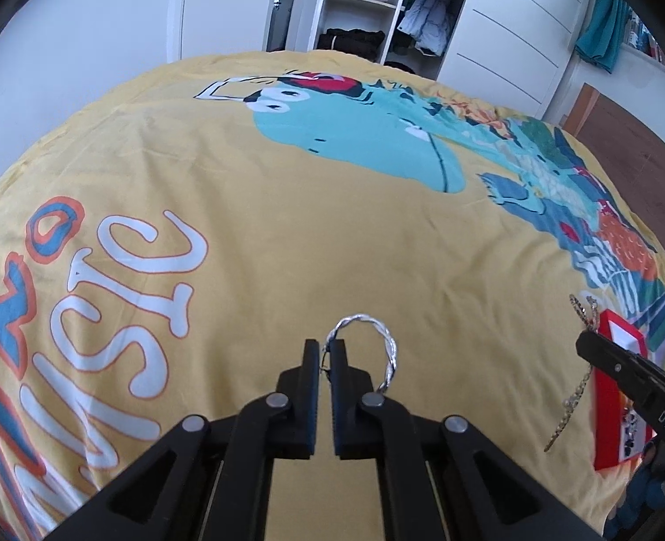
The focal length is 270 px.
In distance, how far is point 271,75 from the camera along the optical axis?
0.506m

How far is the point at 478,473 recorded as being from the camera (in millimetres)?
44

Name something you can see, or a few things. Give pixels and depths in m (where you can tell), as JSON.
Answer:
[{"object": "yellow bedspread", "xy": [284, 225], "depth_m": 0.217}, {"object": "chain", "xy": [570, 403]}, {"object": "open wardrobe", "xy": [364, 18]}, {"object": "twisted silver bangle", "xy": [373, 336]}]

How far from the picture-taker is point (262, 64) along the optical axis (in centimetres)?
59.0

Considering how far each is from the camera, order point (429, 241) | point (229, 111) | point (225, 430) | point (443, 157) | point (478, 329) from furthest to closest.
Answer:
point (443, 157) → point (229, 111) → point (429, 241) → point (478, 329) → point (225, 430)

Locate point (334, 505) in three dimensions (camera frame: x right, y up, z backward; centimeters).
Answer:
(0.2, -12.8, -10.6)

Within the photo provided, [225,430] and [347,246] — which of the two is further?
[347,246]

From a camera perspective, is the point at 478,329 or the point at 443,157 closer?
the point at 478,329

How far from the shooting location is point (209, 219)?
0.665ft

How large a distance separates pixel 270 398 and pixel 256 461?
2.6cm

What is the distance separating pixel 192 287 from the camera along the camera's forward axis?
166 mm

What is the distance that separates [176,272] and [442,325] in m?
0.199

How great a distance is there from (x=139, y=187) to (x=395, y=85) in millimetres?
650

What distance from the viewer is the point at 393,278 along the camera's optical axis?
0.207 meters

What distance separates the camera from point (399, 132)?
391 mm

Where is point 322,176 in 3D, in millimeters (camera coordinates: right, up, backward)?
(-10, 95, -264)

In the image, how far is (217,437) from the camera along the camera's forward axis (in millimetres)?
64

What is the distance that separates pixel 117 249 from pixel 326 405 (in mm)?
192
